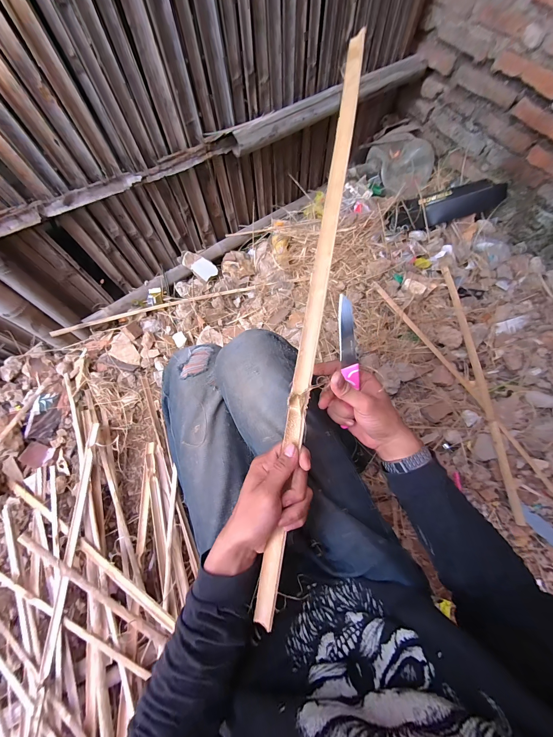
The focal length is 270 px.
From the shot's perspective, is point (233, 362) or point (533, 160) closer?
point (233, 362)

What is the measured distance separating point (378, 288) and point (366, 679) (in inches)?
35.37

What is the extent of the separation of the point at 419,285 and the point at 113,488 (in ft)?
3.634

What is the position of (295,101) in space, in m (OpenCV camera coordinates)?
(0.056, -0.797, 0.813)

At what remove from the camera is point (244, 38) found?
2.079 feet

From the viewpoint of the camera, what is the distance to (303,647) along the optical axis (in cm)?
32.7

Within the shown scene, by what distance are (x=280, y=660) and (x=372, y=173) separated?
4.663ft

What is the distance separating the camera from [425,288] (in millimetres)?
898

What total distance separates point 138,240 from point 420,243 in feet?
3.181

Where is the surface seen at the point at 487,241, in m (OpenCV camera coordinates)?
(0.753, -0.453, 0.970)

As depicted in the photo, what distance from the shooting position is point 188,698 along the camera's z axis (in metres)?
0.275

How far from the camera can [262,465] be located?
32.2cm

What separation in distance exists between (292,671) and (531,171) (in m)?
1.413

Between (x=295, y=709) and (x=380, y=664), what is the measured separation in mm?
114

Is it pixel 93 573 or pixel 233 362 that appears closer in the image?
pixel 233 362

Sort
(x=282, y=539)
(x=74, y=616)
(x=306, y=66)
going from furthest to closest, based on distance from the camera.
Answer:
1. (x=306, y=66)
2. (x=74, y=616)
3. (x=282, y=539)

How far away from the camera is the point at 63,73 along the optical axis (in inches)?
20.24

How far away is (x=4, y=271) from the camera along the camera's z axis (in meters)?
0.627

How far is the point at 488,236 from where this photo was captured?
3.197 ft

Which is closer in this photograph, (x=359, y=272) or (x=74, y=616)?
(x=74, y=616)

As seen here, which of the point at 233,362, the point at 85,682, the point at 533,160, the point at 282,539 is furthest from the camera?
the point at 533,160

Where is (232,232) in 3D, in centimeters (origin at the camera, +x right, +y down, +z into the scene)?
(-16.1, -50.1, 100.0)

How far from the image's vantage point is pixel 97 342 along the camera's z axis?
86.3cm
